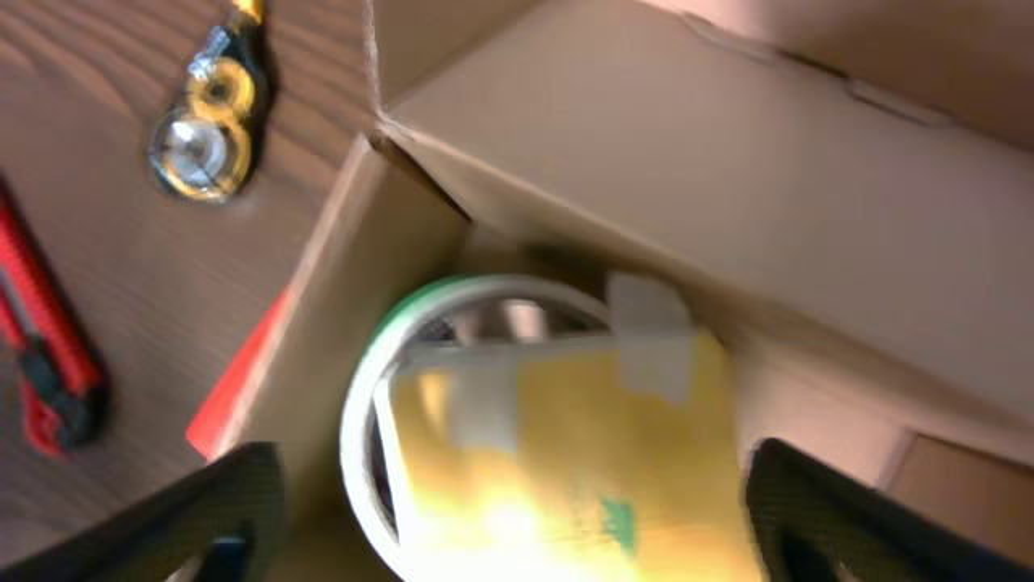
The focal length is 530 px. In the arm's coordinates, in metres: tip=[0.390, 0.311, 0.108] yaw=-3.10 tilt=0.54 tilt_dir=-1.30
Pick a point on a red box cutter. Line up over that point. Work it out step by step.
Red box cutter: pixel (62, 395)
Going straight down, the gripper lands at: (525, 454)
Offset right in the image ≈ -0.214 m
Offset up in the image ≈ 0.000 m
Image right, in the arm's axes = (cos(yaw), sin(yaw)) = (cos(-3.10), sin(-3.10)) = (-0.999, -0.042)
Image up, in the arm's axes = (-sin(yaw), cos(yaw)) = (0.042, -0.999)
Move = offset right · image right + offset up · image up = -0.214 · (-0.999, -0.042) + 0.000 · (0.042, -0.999) = (0.214, 0.009) m
New position = tip + move = (0.390, 0.311) + (0.214, 0.009) = (0.604, 0.320) m
Length of the move = √(0.214² + 0.009²) = 0.214 m
Lined up already (within 0.02 m)? 0.214 ≥ 0.02, so no
